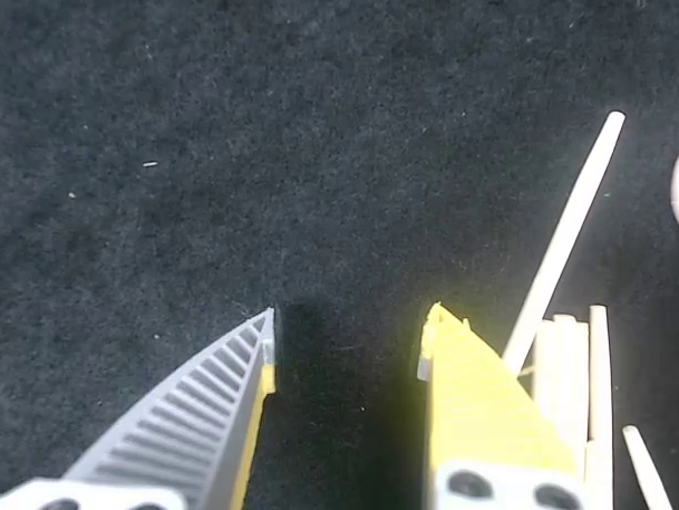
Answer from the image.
Prompt: the camera and pixel (307, 376) more than 9.4 inches apart?
Response: no

Prompt: Quick one: depth of pixel (287, 40)?
Response: around 5.1 inches

Prompt: How far back from the lens is pixel (640, 194)?
Response: around 5.6 inches

Prompt: How much is the distance from pixel (221, 438) to pixel (595, 203)?
Response: around 4.6 inches

Prompt: What depth does the camera see pixel (17, 417) at?
Response: around 5.0 inches

Prompt: Is pixel (7, 209) less than 7 inches from the camera?
Response: yes

